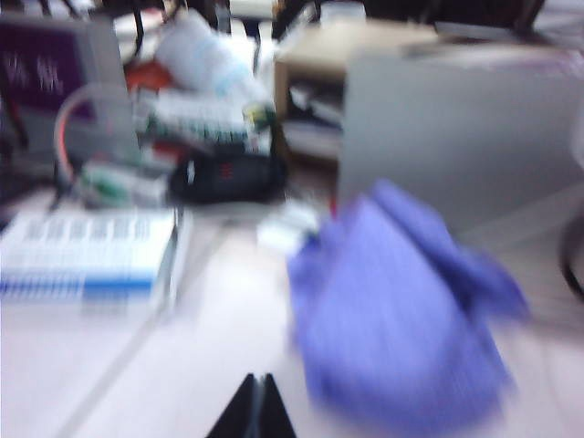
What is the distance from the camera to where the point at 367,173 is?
13.20 inches

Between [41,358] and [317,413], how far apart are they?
17.9 centimetres

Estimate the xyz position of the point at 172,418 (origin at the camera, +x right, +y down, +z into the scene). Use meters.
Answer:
(-0.071, 0.114, 0.238)

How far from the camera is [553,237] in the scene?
1.030ft

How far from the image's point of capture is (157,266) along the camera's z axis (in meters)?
0.31

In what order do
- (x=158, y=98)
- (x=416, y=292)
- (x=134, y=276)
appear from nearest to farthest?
(x=416, y=292)
(x=134, y=276)
(x=158, y=98)

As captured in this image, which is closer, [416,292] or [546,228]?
[416,292]

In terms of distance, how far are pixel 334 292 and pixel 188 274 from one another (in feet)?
0.45

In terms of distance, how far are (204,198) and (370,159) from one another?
15.2 cm

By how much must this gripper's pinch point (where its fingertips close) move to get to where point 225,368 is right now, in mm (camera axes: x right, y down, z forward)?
(-37, 59, 169)

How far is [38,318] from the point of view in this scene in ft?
0.94

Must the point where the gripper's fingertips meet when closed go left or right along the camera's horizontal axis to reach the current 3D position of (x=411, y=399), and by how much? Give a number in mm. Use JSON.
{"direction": "right", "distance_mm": 67}

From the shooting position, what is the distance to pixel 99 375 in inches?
10.17

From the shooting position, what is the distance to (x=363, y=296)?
9.69 inches

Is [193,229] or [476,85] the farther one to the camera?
[193,229]

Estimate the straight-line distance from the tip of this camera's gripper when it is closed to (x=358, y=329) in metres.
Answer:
0.14

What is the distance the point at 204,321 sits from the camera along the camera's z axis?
0.971ft

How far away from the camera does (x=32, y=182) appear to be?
16.54 inches

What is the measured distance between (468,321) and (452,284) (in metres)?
0.03

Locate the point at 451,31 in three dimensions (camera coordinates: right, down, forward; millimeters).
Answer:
(182, -220, 493)

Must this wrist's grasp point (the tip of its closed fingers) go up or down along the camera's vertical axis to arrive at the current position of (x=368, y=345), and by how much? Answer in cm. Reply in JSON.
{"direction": "down", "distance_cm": 3.1}

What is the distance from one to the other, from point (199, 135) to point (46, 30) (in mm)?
151

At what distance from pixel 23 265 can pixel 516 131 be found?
0.36 meters

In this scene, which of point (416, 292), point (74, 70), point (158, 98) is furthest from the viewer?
point (158, 98)

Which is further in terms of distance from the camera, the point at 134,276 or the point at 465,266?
the point at 134,276

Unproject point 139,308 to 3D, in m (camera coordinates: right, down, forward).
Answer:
(-0.109, 0.063, 0.287)

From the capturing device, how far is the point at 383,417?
0.22m
